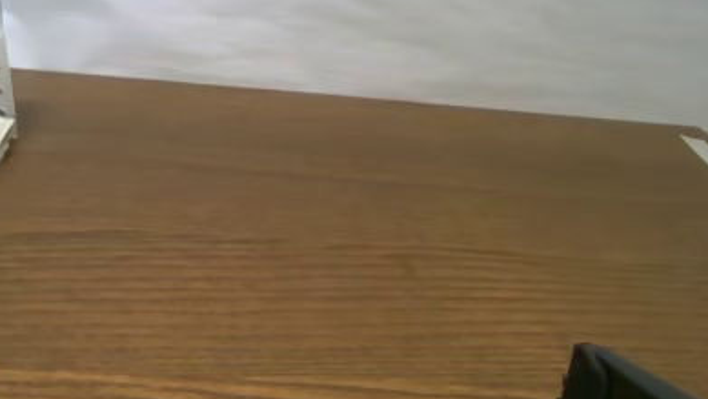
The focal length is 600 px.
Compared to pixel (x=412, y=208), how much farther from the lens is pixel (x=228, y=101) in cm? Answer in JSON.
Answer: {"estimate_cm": 10.1}
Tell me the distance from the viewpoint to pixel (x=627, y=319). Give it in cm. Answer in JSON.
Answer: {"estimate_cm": 41.5}
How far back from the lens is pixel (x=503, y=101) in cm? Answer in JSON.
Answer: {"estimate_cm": 67.9}
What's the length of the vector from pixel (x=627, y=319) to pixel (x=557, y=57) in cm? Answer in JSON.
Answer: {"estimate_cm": 33.6}
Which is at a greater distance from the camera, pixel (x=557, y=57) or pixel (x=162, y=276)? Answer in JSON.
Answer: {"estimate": "pixel (x=557, y=57)"}
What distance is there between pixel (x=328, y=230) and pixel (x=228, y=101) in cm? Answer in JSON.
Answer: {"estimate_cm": 21.7}
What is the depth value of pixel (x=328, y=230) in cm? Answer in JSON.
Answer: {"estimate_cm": 43.2}
